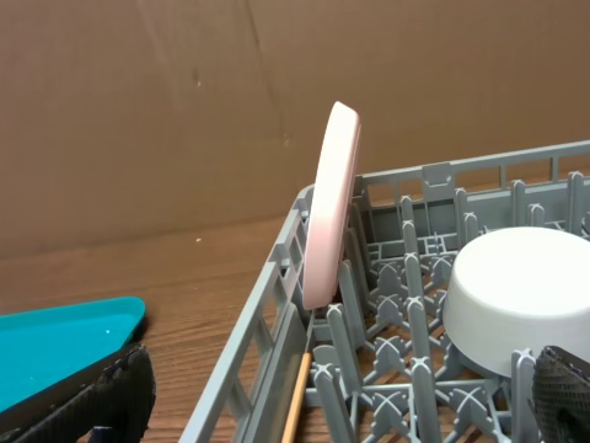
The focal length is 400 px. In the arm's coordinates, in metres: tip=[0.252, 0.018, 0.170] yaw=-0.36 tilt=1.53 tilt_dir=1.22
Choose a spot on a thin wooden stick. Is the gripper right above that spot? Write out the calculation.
Thin wooden stick: pixel (296, 394)
Where the gripper would land: below the image
Offset right in the image ≈ -0.066 m
Offset up in the image ≈ 0.133 m
Image right, in the arm's axes = (cos(yaw), sin(yaw)) = (cos(-0.36), sin(-0.36)) = (0.936, -0.352)
Image up, in the arm's axes = (-sin(yaw), cos(yaw)) = (0.352, 0.936)
Move = offset right × image right + offset up × image up = -0.066 × (0.936, -0.352) + 0.133 × (0.352, 0.936) = (-0.015, 0.148) m
New position = tip + move = (0.252, 0.018) + (-0.015, 0.148) = (0.237, 0.166) m
Length of the move = √((-0.015)² + 0.148²) = 0.149 m
Lined up (within 0.02 m)? 0.149 ≥ 0.02, so no
